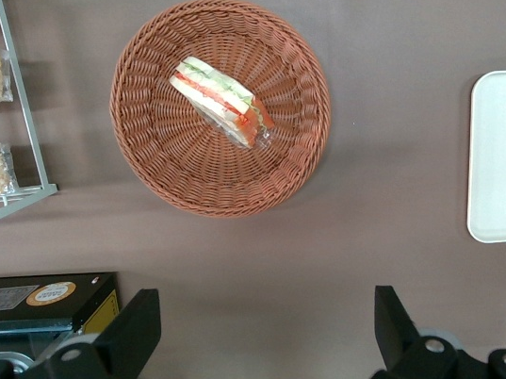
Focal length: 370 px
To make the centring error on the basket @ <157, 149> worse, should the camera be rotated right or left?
right
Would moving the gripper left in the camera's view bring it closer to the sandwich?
yes
